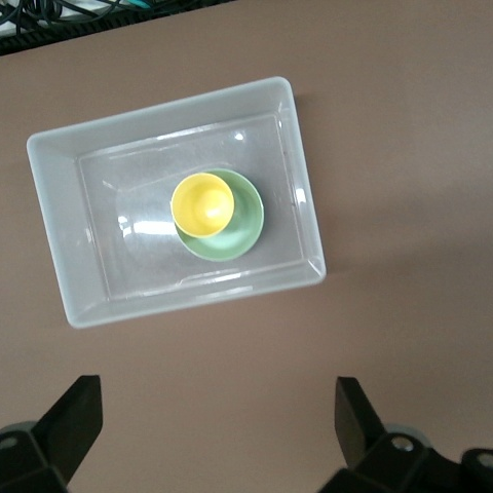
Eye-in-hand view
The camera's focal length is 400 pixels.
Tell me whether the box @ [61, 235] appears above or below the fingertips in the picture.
above
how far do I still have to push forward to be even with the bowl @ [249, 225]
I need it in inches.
14.6 inches
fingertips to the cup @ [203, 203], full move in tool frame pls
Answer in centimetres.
left by 4.0 centimetres, then up by 9.1 centimetres, then forward by 34.2 centimetres
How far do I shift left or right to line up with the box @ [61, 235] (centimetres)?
left by 21.8 centimetres
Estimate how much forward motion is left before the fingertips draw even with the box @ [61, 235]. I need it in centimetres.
33.7 centimetres
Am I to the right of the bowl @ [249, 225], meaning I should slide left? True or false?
false
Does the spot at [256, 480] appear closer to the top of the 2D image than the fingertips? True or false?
false
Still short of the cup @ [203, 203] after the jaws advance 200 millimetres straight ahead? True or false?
true
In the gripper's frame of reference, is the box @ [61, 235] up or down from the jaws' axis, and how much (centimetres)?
up by 5.2 centimetres
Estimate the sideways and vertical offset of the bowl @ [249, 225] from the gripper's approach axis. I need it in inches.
right by 0.7 inches, then up by 2.5 inches
